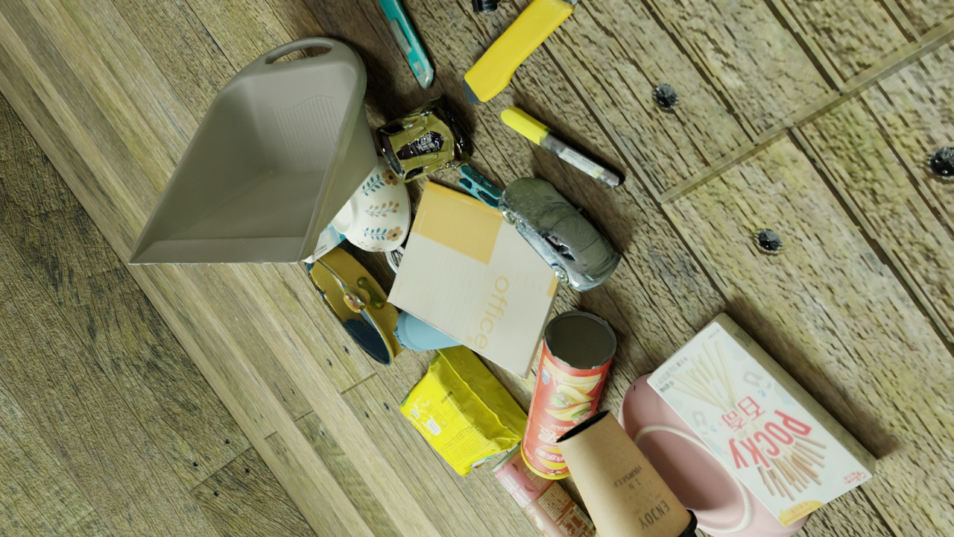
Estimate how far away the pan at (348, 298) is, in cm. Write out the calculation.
Edge pixels: (322, 255), (397, 355)
True size across the line of sight: about 16.6 cm
Size in the image = sqrt((397 - 322)^2 + (355 - 255)^2) = 125 px
Focal length: about 680 px
Distance = focal length * true size / size in the image = 680 * 16.6 / 125 = 90.3 cm
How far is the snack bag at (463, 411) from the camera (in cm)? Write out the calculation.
Edge pixels: (433, 356), (513, 447)
True size across the line of sight: about 16.8 cm
Size in the image = sqrt((513 - 433)^2 + (447 - 356)^2) = 121 px
Distance = focal length * true size / size in the image = 680 * 16.8 / 121 = 94.4 cm
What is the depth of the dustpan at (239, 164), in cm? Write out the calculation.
Edge pixels: (331, 38), (168, 264)
True size across the line of sight: about 28.3 cm
Size in the image = sqrt((331 - 168)^2 + (264 - 38)^2) = 279 px
Distance = focal length * true size / size in the image = 680 * 28.3 / 279 = 69.0 cm
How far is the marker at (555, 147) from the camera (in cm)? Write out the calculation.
Edge pixels: (503, 110), (618, 186)
True size across the line of sight: about 11.5 cm
Size in the image = sqrt((618 - 503)^2 + (186 - 110)^2) = 138 px
Distance = focal length * true size / size in the image = 680 * 11.5 / 138 = 56.7 cm
